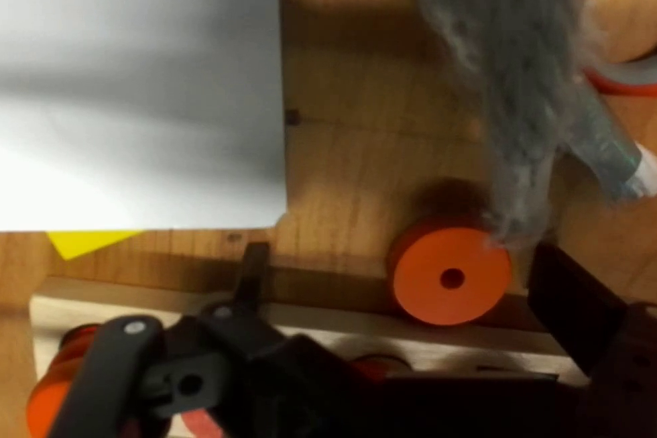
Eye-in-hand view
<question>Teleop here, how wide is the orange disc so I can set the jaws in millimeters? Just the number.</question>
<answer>36</answer>
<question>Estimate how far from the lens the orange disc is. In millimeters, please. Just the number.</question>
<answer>147</answer>
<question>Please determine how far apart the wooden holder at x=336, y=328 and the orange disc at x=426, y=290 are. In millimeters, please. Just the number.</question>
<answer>31</answer>
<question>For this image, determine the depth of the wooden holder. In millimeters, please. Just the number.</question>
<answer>154</answer>
